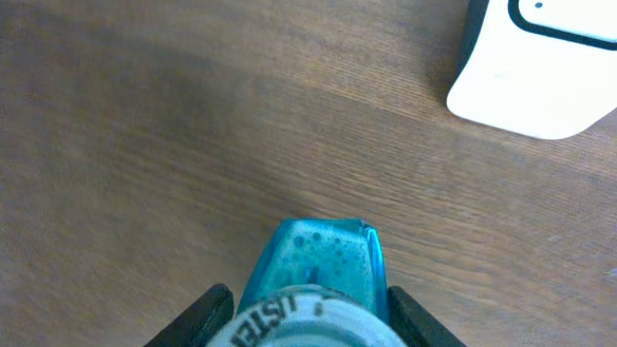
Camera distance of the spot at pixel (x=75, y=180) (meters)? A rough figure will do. Roughly 0.22m
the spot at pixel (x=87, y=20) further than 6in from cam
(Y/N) Y
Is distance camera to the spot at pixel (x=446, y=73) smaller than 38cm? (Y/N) Y
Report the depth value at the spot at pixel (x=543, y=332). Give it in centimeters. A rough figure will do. Roughly 20cm
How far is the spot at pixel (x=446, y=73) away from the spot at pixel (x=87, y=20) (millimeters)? Roughly 274mm
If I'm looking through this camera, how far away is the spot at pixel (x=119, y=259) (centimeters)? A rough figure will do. Roughly 21cm
